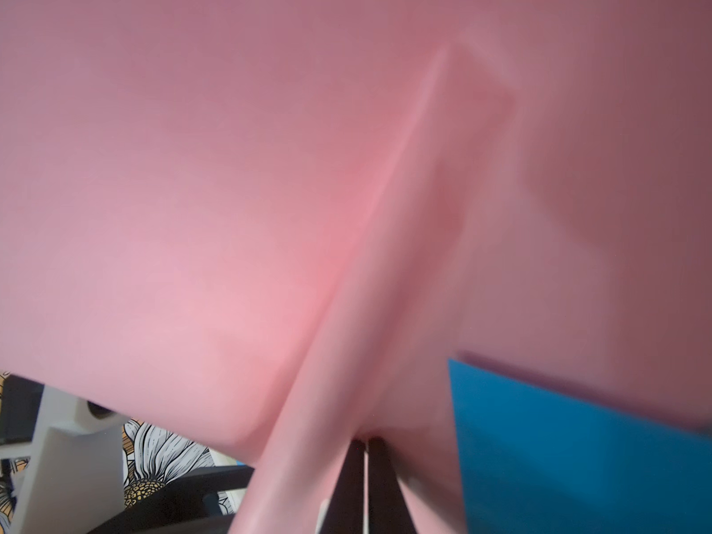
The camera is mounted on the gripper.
Q1. L/R offset to the pink sheet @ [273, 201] from the tips?
A. 20 mm left
B. 20 mm right
A1. A

Q2. How far is the pink sheet from where the picture was taken?
A. 157 mm
B. 99 mm
C. 248 mm
D. 62 mm
A2. D

